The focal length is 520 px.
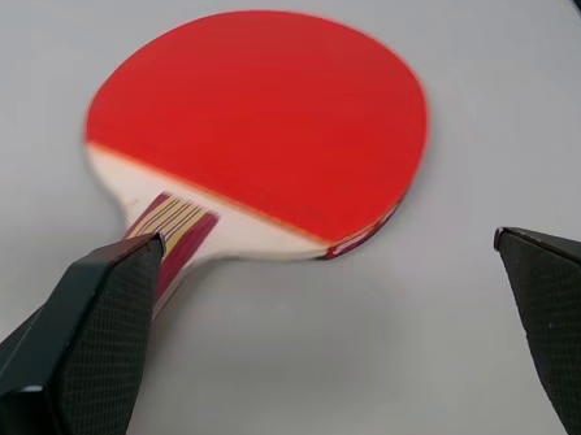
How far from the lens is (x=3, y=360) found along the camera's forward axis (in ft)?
0.20

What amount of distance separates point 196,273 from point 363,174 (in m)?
0.08

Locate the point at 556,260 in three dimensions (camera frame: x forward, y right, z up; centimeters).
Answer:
(8.4, 4.3, -0.7)

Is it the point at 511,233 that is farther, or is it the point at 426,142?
the point at 426,142

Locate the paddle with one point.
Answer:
[256,121]

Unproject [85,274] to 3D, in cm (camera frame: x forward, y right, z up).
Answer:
(7.5, -3.0, -0.8)

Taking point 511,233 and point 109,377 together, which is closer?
point 109,377

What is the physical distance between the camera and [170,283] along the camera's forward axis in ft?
0.59

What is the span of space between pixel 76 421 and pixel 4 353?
12 mm

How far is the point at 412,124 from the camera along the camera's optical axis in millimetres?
238

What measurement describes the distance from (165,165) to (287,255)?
0.07 meters

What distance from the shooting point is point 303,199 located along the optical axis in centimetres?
20.6

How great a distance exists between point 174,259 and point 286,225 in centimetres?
4.4

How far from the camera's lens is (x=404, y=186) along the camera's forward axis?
0.21m

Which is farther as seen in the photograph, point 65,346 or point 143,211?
point 143,211

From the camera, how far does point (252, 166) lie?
21.6 centimetres

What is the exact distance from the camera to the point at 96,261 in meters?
0.08

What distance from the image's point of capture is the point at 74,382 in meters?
0.06
